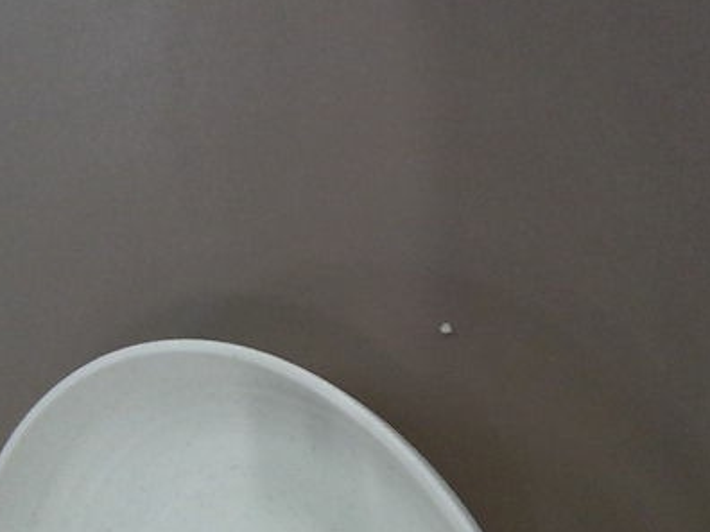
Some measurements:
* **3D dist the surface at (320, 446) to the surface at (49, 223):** 13.1 centimetres
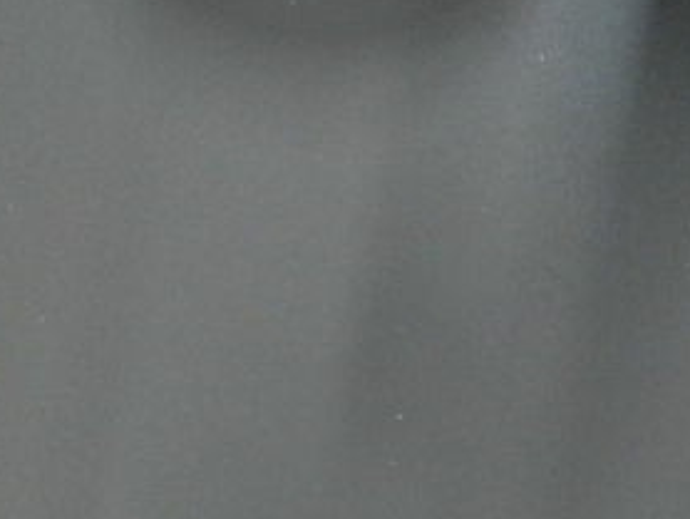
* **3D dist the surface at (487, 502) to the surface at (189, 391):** 8.4 centimetres
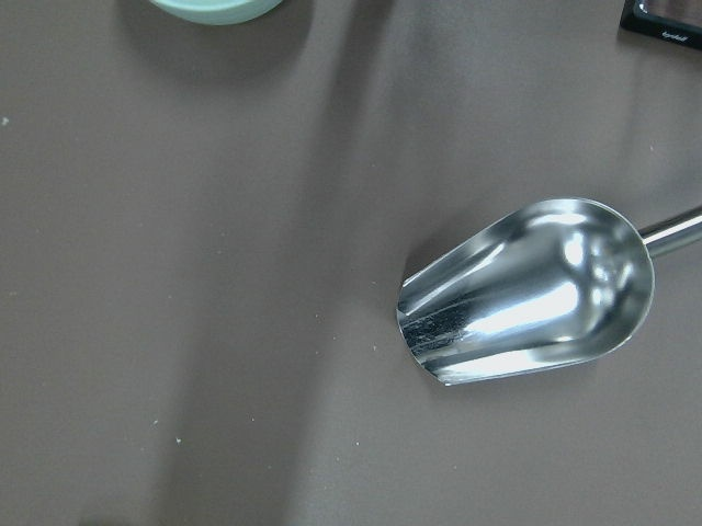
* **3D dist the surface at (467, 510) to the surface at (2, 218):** 36.9 centimetres
